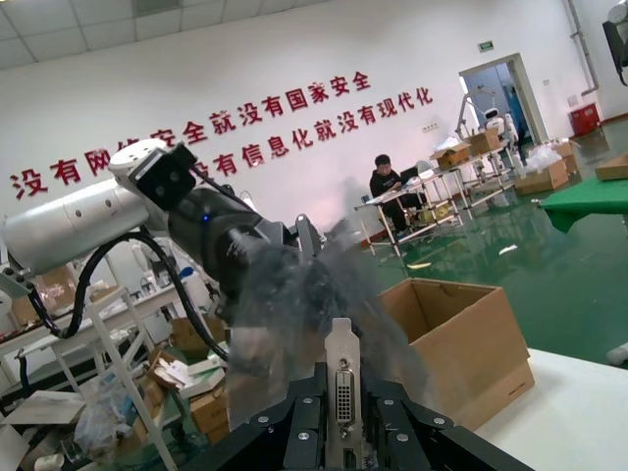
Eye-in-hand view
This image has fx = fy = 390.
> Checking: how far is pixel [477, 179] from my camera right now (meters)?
5.315 meters.
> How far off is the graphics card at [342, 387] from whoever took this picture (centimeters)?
It's roughly 13.8 centimeters from the lens.
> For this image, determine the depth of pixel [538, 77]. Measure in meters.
Looks like 6.233 meters.
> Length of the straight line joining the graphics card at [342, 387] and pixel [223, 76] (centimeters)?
My estimate is 529.7 centimeters.
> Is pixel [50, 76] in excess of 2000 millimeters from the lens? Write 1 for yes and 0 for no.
1
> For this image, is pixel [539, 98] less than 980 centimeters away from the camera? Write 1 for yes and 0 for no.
1
